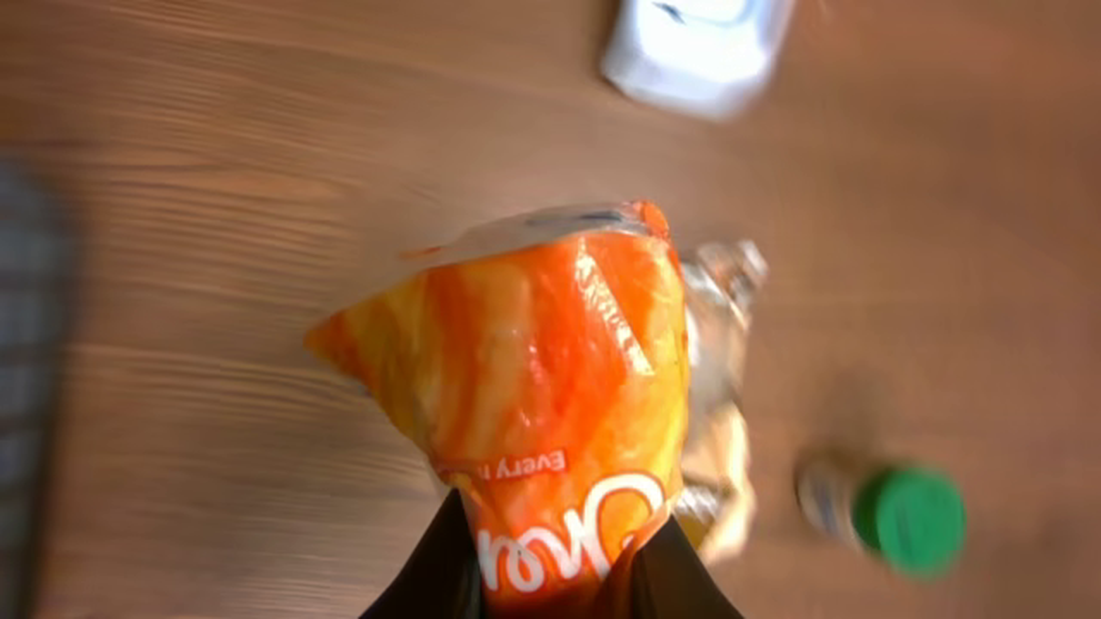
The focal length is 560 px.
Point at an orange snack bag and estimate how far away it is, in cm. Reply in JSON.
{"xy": [513, 353], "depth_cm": 6.7}
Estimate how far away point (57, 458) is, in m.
0.34
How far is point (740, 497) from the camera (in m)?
0.39
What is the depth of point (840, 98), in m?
0.45
